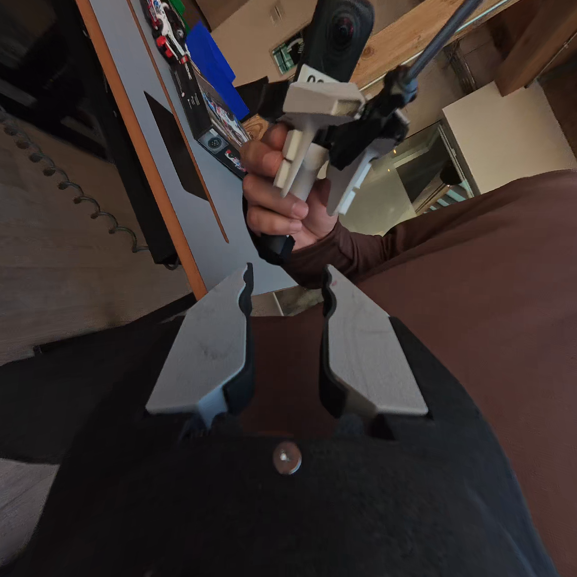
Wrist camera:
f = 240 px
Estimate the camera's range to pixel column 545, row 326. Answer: 19.8 cm.
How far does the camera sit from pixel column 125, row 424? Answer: 5.9 cm.
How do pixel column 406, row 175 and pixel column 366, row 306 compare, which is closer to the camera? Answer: Pixel column 366, row 306.
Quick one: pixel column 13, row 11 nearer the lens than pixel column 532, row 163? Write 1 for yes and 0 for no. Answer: 1
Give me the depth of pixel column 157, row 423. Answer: 6.0 cm.
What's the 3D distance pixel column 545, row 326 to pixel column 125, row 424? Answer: 28.6 cm.
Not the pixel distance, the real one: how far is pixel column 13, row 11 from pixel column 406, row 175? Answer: 354.6 cm.
